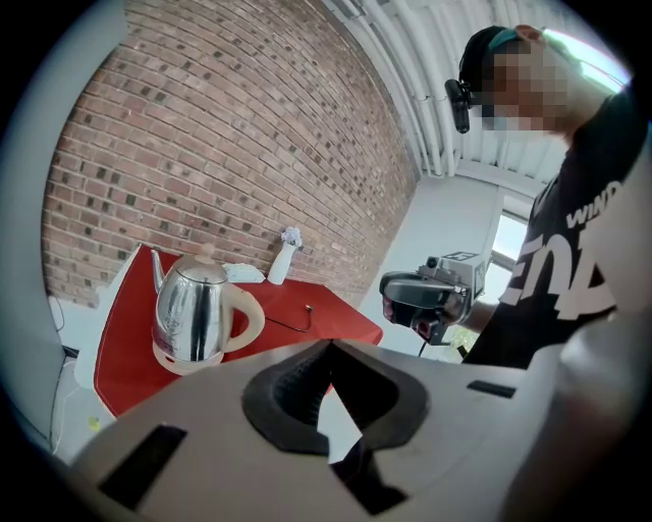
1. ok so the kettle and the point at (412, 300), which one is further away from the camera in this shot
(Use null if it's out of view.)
the kettle
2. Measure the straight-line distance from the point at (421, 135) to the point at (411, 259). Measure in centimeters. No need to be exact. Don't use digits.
one hundred forty-six centimetres
